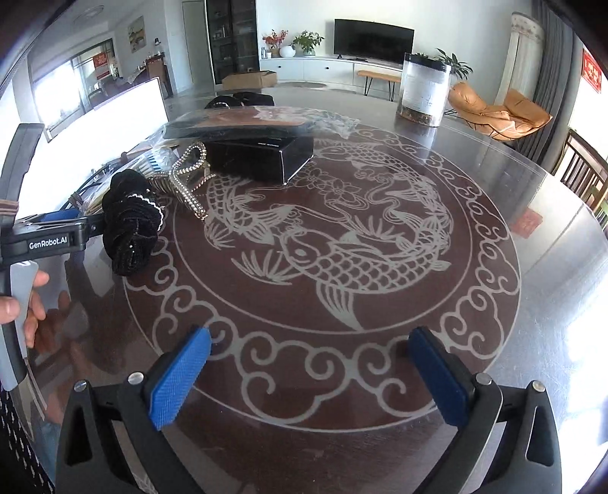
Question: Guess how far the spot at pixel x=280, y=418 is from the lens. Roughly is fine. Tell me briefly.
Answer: Looks like 90 mm.

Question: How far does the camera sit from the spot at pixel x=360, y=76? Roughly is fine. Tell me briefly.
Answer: Estimated at 1889 mm.

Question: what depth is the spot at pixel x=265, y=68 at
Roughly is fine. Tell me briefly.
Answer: Around 2188 mm.

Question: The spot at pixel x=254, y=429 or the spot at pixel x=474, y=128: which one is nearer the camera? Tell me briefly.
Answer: The spot at pixel x=254, y=429 is in front.

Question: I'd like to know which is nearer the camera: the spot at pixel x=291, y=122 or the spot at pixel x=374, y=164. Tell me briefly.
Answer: The spot at pixel x=291, y=122 is closer.

